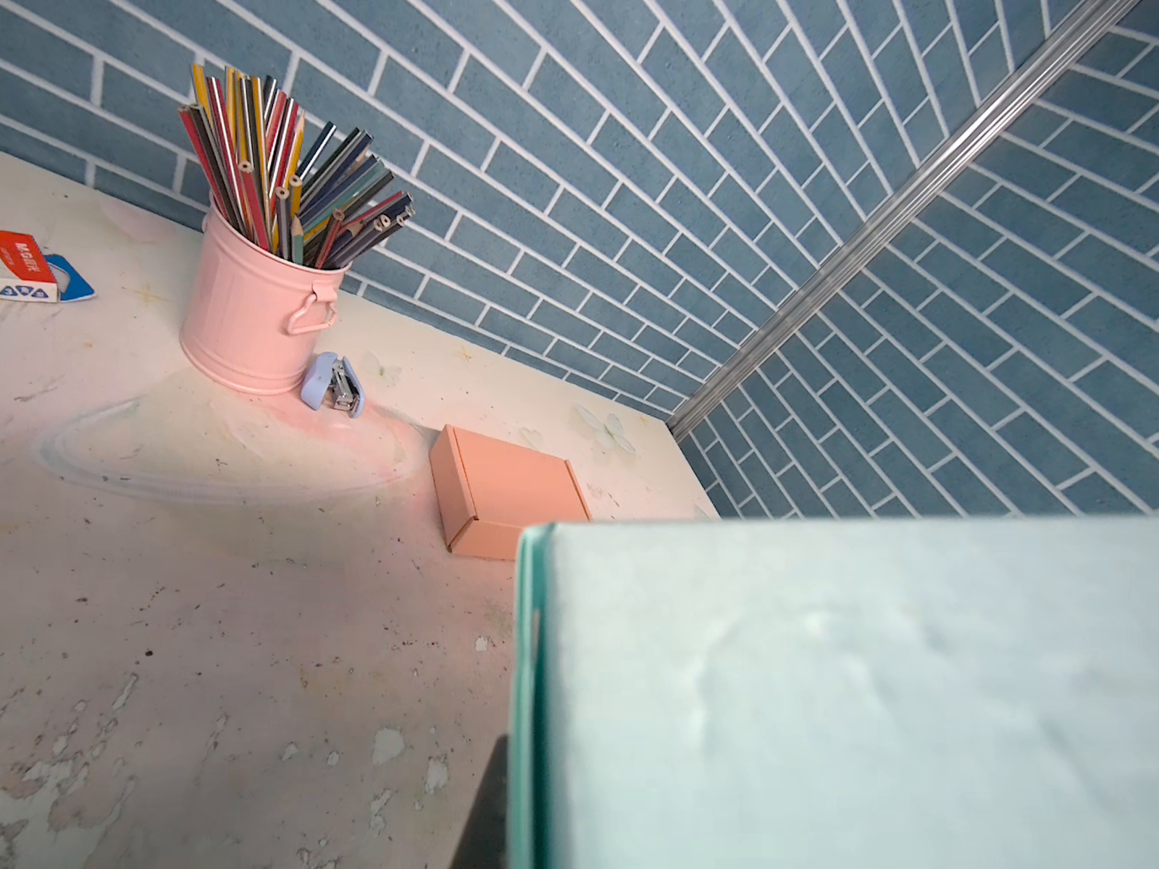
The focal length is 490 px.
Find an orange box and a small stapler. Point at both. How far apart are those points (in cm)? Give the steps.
Orange box: pixel (506, 487), depth ≈ 44.7 cm
Small stapler: pixel (332, 378), depth ≈ 41.9 cm
Difference in the image plane ≈ 17.2 cm
Depth difference = 44.7 − 41.9 = 2.8 cm
Distance = √(difference in the image plane² + depth difference²) = √(17.2² + 2.8²) = 17.4 cm
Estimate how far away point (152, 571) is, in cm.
27.7
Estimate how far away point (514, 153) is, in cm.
53.7
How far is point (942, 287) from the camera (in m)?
0.703
